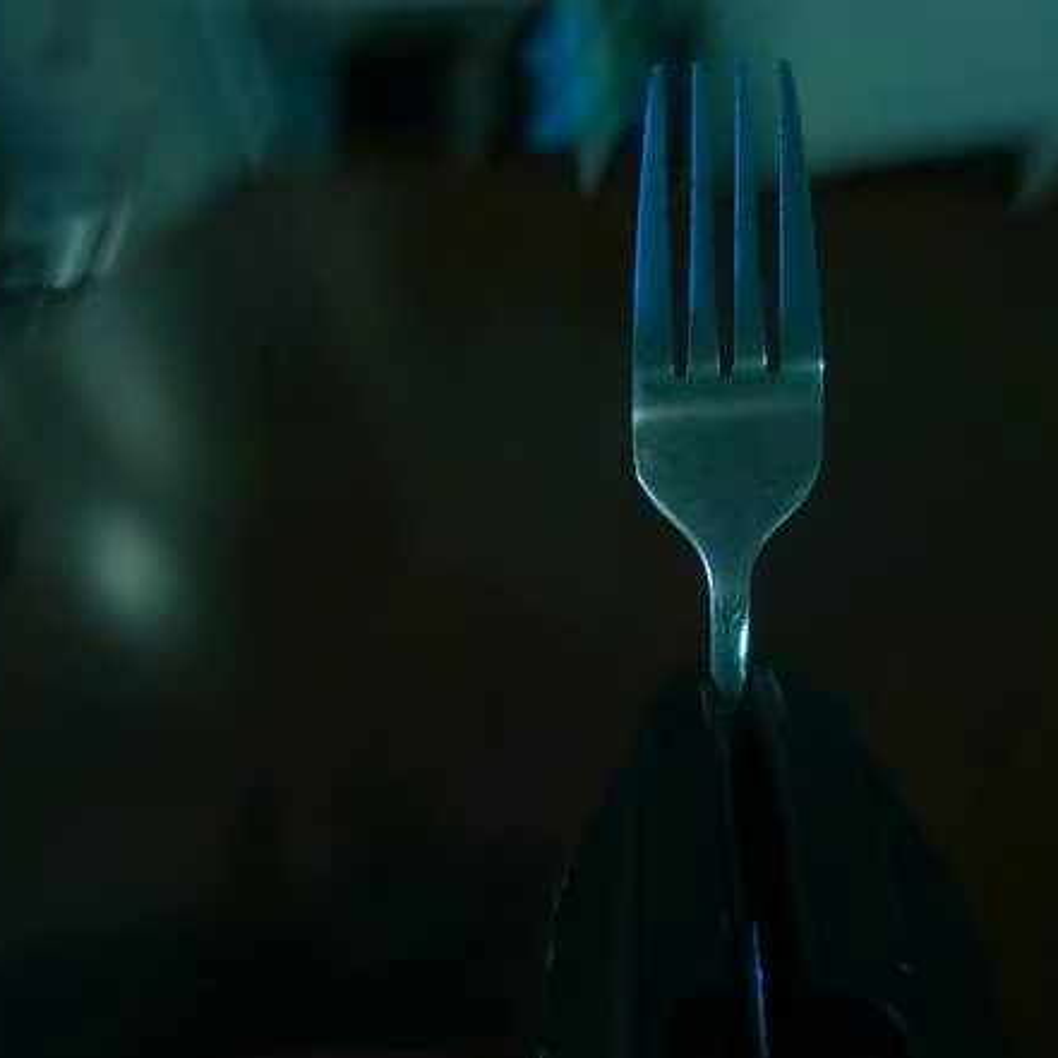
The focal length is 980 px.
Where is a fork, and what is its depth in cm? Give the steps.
Position in the image: (728, 437)
Opposite edges: (634, 382), (821, 382)
Size in pixels = 821 − 634 = 187 px
True size ≈ 2.3 cm
Depth = focal length × true size / size in pixels = 980 × 2.3 / 187 = 12.1 cm
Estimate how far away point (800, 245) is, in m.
0.128
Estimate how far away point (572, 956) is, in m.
0.070
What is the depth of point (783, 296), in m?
0.124
